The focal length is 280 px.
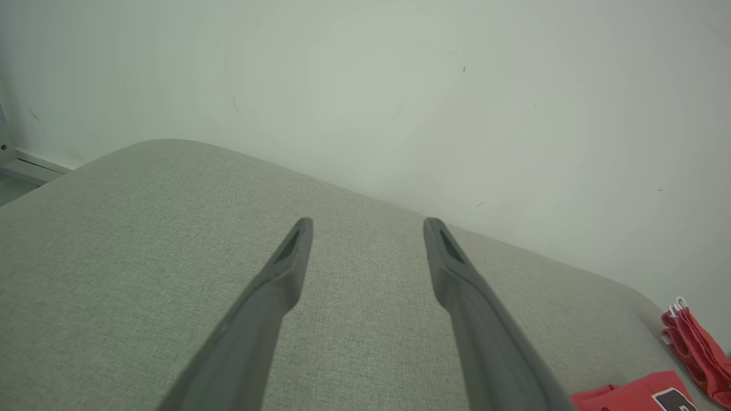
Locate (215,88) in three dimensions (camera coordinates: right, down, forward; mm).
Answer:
(-291, -211, 546)

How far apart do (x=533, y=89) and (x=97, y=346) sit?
26.66 inches

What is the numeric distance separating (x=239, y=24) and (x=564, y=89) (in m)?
0.61

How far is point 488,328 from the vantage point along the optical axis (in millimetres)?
65

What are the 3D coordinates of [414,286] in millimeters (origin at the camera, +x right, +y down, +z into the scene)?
(57, 101, 310)

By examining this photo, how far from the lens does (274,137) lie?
58.7 cm

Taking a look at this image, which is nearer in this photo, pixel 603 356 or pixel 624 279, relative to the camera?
pixel 603 356

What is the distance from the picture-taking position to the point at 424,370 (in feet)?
0.77

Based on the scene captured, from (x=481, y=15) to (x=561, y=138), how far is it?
29.3 cm

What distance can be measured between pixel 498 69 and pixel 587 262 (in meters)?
0.57

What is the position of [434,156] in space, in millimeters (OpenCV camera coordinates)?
(150, -83, 592)

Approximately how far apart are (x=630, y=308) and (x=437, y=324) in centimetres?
44.9

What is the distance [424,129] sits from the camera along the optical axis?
0.57m

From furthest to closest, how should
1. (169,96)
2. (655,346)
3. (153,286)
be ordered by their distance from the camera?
(169,96) → (655,346) → (153,286)

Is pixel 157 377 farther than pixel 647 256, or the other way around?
pixel 647 256

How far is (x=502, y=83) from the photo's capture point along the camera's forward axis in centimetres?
51.9

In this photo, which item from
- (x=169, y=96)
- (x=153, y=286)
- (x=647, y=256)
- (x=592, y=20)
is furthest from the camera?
(x=647, y=256)

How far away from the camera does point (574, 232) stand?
672mm

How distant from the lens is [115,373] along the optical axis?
169 mm

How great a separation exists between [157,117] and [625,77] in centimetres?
92.8

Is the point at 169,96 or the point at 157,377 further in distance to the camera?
the point at 169,96

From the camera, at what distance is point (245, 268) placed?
26.1 centimetres

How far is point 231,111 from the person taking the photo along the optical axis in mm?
566
